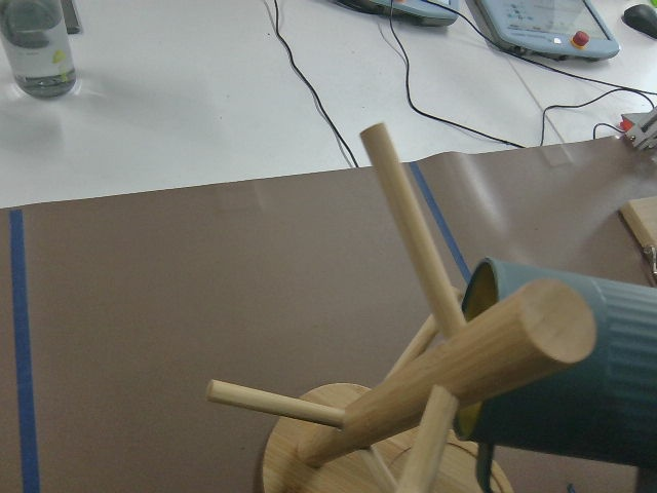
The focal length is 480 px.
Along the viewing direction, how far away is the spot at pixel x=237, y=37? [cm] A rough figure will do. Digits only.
75
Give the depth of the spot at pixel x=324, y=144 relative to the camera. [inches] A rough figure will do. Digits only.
27
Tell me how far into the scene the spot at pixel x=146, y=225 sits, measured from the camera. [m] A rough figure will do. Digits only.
0.44
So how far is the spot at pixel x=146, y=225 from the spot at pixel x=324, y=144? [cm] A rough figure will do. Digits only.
32
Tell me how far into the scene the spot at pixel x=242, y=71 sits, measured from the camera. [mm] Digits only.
715
